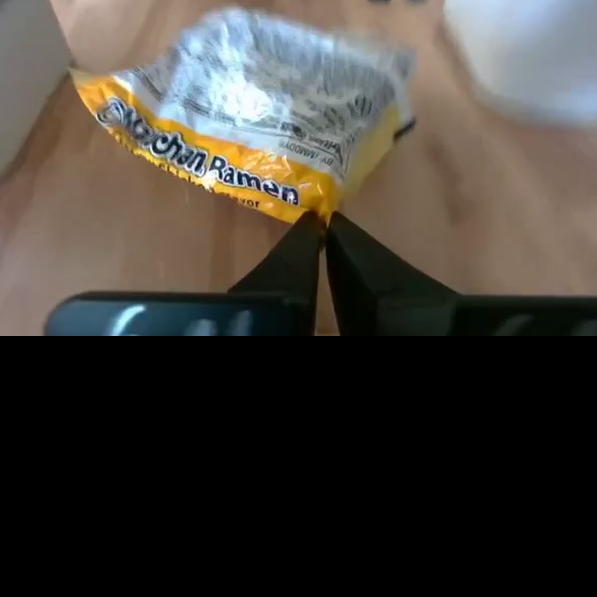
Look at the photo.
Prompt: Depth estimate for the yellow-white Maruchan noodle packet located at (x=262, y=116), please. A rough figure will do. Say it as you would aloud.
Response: thirteen centimetres

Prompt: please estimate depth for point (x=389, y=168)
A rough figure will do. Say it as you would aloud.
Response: fifteen centimetres

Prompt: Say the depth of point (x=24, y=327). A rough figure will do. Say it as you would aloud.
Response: eleven centimetres

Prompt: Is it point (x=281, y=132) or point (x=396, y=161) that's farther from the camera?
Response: point (x=396, y=161)

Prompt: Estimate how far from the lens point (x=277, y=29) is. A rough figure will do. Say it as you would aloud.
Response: sixteen centimetres

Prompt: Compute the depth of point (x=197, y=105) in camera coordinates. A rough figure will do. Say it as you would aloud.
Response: fourteen centimetres

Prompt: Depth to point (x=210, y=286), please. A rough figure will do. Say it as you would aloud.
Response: twelve centimetres

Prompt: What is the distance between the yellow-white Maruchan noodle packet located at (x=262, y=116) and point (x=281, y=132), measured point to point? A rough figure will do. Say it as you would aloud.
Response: one centimetre

